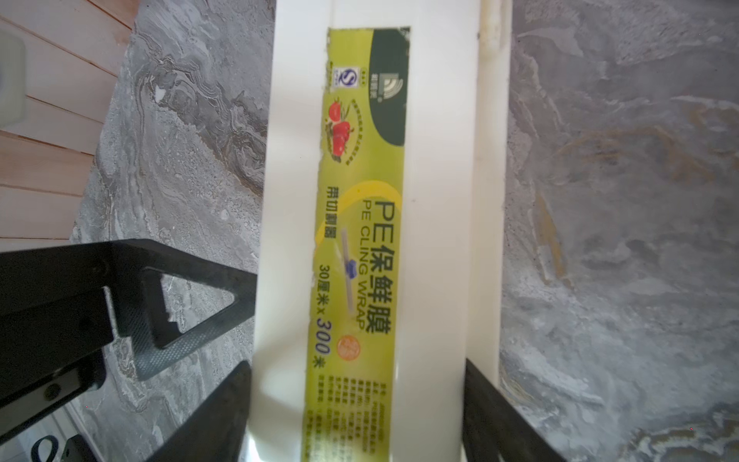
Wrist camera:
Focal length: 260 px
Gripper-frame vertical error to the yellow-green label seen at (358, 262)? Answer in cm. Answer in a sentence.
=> The gripper's vertical error to the yellow-green label seen at (358, 262), expressed in its own frame, is 4.0cm up.
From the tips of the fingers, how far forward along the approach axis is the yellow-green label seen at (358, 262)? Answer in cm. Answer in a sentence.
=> In the gripper's forward direction, the gap from the tips to the yellow-green label seen at (358, 262) measures 0.9cm.
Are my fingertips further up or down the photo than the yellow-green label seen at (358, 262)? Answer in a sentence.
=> In the photo, the fingertips appear further down.
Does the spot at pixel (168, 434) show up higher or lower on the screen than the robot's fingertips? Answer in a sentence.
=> The spot at pixel (168, 434) is lower in the photo.
